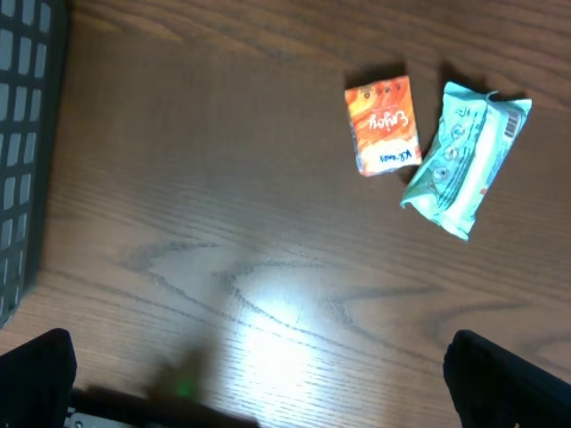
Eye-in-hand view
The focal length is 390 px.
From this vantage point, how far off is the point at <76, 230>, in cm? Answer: 38.1 centimeters
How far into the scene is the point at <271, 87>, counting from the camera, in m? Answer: 0.352 meters
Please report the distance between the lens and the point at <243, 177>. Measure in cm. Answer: 36.8 centimeters
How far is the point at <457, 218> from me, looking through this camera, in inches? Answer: 13.8 inches
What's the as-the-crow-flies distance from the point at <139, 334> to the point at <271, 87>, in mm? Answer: 287 millimeters
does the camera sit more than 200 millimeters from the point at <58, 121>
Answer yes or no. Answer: yes
